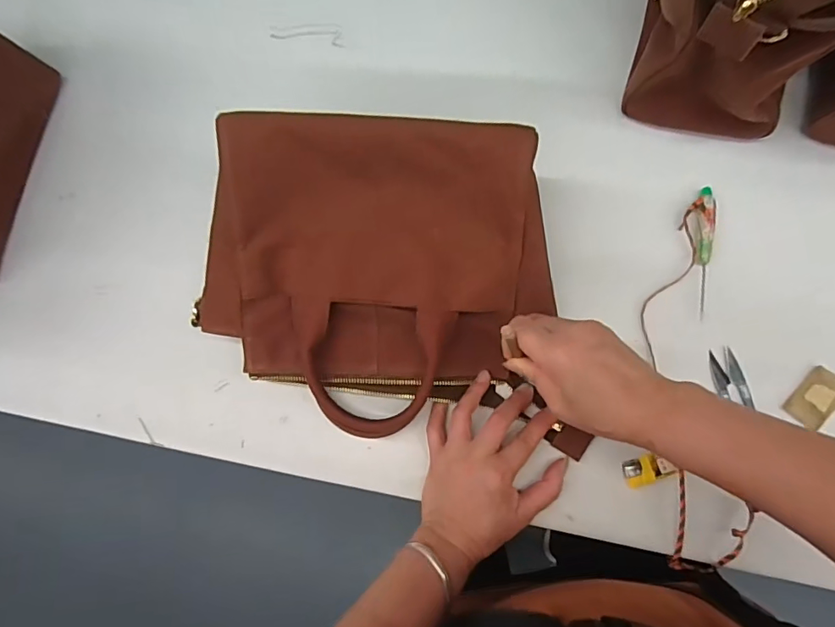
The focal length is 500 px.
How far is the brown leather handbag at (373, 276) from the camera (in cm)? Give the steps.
Opposite edges: (192, 306), (556, 303)
Actual size: about 28.7 cm
Size in the image = sqrt((556 - 192)^2 + (306 - 303)^2) = 364 px
Depth = focal length * actual size / size in the image = 500 * 28.7 / 364 = 39.4 cm
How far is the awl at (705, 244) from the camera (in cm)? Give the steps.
Opposite edges: (708, 185), (701, 319)
Actual size: about 11.5 cm
Size in the image = sqrt((708 - 701)^2 + (319 - 185)^2) = 134 px
Depth = focal length * actual size / size in the image = 500 * 11.5 / 134 = 42.9 cm
